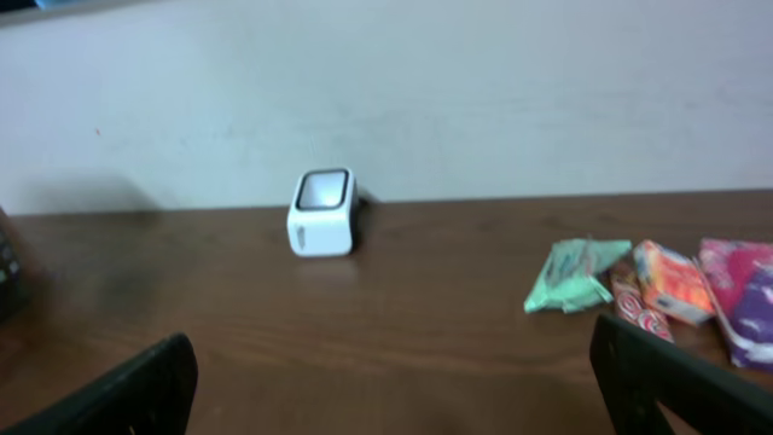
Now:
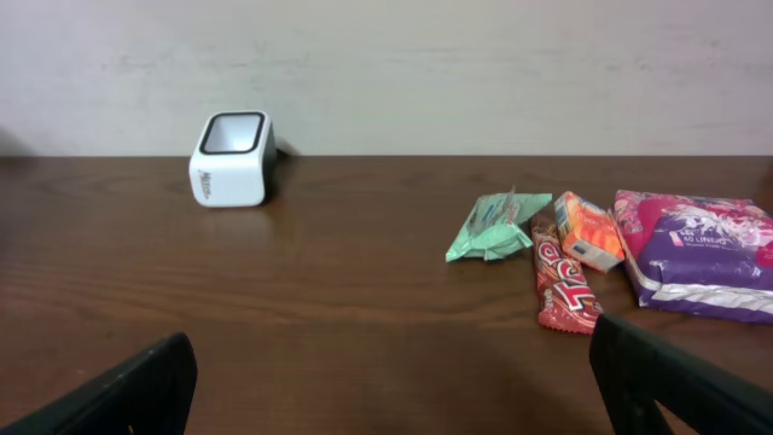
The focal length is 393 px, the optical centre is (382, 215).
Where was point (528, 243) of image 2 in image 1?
[607, 296]
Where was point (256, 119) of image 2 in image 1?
[342, 175]
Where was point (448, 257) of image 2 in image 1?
[527, 308]
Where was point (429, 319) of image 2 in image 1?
[511, 371]
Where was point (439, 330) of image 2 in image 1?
[522, 382]
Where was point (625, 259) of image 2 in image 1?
[715, 314]
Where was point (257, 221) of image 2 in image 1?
[346, 270]
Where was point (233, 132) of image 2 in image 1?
[323, 188]
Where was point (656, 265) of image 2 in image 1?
[749, 324]
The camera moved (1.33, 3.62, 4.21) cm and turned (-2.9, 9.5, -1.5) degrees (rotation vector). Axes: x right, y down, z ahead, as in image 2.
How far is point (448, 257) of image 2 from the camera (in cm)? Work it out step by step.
In image 1: (527, 308)
Lens distortion: small
Without the rotation = (527, 308) rotated by (2.9, -9.5, 1.5) degrees = (453, 286)
Disparity in y = 286 - 257 = 29 px
Pixels from centre = 286 - 215 = 71 px
Depth = (focal length * move down - pixels from centre * move ahead) / disparity = (393 * 3.62 - 71 * 4.21) / 29 = (1422.66 - 298.91) / 29 = 1123.75 / 29 = 38.8 cm
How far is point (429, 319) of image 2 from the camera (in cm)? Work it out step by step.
In image 1: (511, 371)
Lens distortion: small
Without the rotation = (511, 371) rotated by (2.9, -9.5, 1.5) degrees = (437, 345)
Disparity in y = 345 - 319 = 26 px
Pixels from centre = 345 - 215 = 130 px
Depth = (focal length * move down - pixels from centre * move ahead) / disparity = (393 * 3.62 - 130 * 4.21) / 26 = (1422.66 - 547.3) / 26 = 875.36 / 26 = 33.7 cm
